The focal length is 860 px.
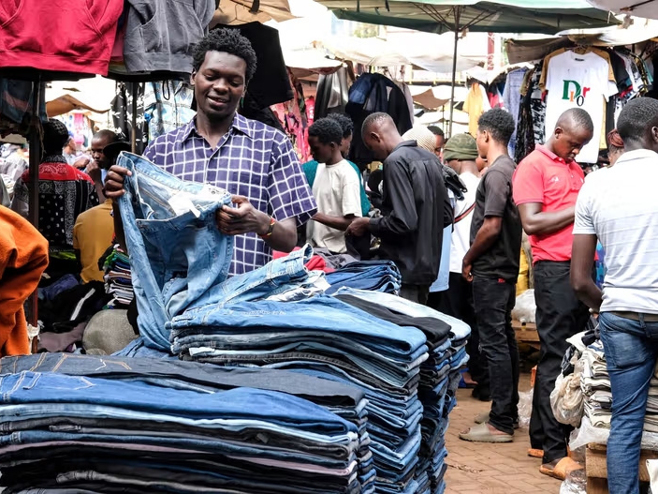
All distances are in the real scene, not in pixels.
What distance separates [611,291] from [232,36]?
2643 mm

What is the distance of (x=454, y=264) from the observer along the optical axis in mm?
8251

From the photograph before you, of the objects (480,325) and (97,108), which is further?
(97,108)

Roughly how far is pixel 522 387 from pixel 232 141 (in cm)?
622

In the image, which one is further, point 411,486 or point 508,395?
point 508,395

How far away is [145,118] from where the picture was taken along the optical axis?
6.22m

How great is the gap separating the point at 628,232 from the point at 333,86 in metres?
6.74

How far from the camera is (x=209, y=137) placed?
3.01 m

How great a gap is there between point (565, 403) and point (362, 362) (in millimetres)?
3120

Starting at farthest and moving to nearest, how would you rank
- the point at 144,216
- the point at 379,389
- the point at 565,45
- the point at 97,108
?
1. the point at 97,108
2. the point at 565,45
3. the point at 144,216
4. the point at 379,389

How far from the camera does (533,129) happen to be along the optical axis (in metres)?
8.84

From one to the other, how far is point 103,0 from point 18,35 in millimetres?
443

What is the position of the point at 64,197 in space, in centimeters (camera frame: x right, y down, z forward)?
(-224, -42, 727)

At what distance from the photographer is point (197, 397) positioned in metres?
1.80

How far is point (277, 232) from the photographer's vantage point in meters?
2.82

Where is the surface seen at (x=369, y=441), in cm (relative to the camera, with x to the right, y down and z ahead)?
(10, 46, 204)

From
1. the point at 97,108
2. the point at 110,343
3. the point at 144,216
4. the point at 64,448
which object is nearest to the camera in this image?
the point at 64,448

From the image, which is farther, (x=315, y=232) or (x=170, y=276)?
(x=315, y=232)

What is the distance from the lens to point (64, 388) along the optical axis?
1.80 metres

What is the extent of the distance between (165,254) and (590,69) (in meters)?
6.89

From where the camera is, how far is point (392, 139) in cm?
688

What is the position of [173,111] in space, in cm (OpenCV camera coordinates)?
(-114, -99, 628)

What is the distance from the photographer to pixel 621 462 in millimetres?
4491
